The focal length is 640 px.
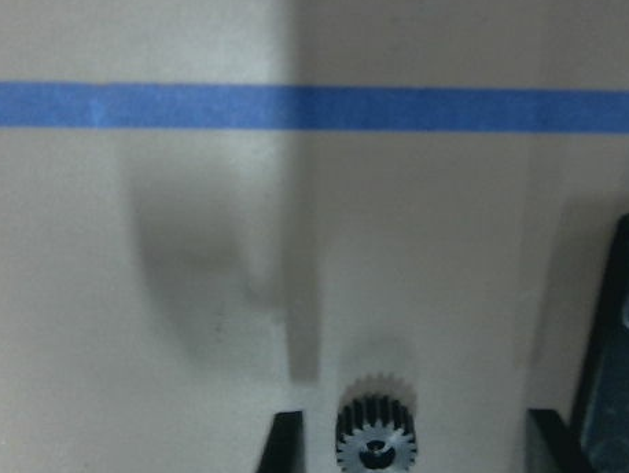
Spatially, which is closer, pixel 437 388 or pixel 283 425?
pixel 283 425

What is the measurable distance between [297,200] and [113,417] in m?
0.086

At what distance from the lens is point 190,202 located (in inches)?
6.56

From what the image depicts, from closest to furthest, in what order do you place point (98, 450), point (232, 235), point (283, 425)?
point (283, 425)
point (232, 235)
point (98, 450)

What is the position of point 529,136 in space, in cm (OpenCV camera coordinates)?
(5.4, -2.5, 15.6)

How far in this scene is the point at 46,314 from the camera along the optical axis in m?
0.180

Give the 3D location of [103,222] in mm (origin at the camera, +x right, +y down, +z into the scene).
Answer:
(-54, -4, 170)

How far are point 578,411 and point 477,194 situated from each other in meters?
0.074

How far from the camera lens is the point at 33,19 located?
15.1 cm

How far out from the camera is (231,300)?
0.581ft

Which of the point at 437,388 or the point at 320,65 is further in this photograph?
the point at 437,388

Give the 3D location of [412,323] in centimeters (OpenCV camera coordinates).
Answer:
(2.8, 2.4, 17.7)

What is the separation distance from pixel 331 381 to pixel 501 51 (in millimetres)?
102

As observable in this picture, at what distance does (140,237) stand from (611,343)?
0.424 ft

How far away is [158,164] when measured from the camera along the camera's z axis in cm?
16.3

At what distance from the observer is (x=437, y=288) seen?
173mm

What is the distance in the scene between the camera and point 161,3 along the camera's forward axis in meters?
0.148

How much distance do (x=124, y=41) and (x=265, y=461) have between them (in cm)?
10.0

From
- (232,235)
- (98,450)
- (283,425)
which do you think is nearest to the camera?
(283,425)

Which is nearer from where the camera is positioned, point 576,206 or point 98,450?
point 576,206

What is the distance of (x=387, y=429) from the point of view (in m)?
0.183

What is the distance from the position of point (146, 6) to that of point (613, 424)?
0.167 meters

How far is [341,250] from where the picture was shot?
0.170m
